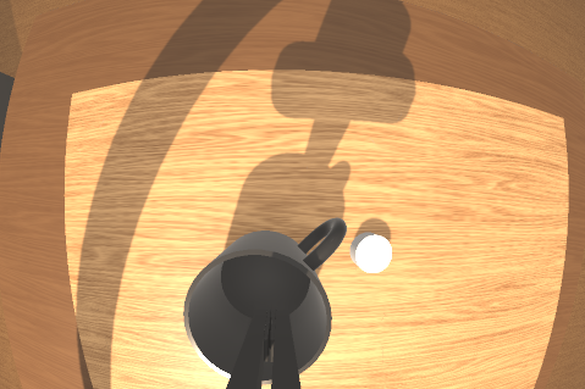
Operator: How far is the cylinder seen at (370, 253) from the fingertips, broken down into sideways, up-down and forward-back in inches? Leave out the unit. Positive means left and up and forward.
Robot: (-3.1, 0.4, 4.0)
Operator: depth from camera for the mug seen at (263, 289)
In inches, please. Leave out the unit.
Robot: 10.2
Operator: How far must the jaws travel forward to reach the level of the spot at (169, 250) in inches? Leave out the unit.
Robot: 4.8
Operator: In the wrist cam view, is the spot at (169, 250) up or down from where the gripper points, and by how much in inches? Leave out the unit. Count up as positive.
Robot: 0.3
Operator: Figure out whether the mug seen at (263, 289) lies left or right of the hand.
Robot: left
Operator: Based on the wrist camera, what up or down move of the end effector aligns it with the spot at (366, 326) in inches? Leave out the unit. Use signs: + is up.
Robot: -2.7
